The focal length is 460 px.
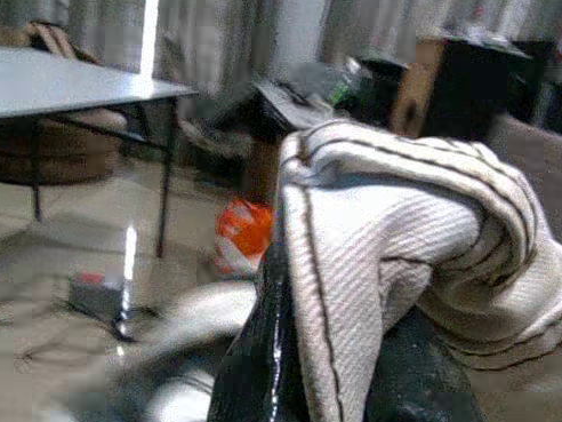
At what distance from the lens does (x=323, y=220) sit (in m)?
0.064

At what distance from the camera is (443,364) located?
62 mm

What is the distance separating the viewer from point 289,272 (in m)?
0.062

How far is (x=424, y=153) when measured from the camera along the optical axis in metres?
0.073

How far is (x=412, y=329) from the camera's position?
6.6 centimetres

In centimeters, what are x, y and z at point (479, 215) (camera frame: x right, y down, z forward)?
(3.1, 0.1, 7.2)

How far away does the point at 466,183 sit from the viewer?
0.070m

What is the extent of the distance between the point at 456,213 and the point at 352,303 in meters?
0.024

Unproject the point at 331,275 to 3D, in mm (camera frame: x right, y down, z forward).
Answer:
(7, 8, 60)

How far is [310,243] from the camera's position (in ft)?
0.205

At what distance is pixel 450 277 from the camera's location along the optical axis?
0.079 metres

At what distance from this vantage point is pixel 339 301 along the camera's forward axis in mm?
59

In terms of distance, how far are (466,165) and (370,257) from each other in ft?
0.080

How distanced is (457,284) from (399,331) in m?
0.020

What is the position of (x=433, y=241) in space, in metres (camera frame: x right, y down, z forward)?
(0.023, 0.005, 0.068)

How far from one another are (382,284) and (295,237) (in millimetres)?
14

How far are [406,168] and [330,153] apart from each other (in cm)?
1.2
